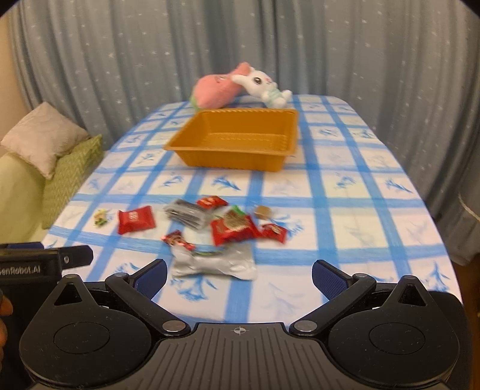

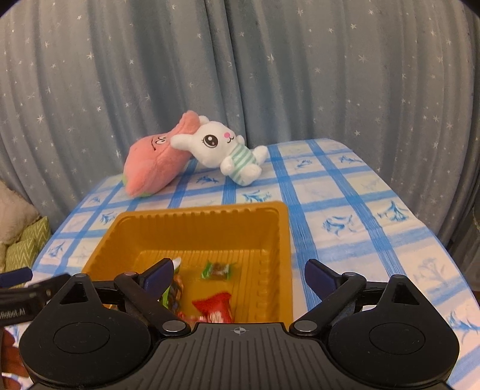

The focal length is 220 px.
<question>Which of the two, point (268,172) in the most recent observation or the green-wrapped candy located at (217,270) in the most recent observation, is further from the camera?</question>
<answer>Point (268,172) in the most recent observation</answer>
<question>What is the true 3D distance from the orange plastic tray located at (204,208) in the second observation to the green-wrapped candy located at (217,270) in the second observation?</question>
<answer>3.4 inches</answer>
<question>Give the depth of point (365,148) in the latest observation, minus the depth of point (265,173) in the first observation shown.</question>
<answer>9.4 inches</answer>
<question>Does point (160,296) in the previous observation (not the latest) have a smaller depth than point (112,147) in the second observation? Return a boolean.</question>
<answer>True</answer>
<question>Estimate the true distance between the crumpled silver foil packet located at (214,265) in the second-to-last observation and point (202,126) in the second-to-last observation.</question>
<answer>16.4 inches</answer>
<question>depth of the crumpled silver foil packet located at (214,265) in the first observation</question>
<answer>11.1 inches</answer>
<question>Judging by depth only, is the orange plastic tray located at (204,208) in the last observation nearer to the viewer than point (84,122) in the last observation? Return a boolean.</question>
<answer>True</answer>
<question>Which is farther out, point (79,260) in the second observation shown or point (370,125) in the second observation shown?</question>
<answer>Point (370,125) in the second observation shown</answer>
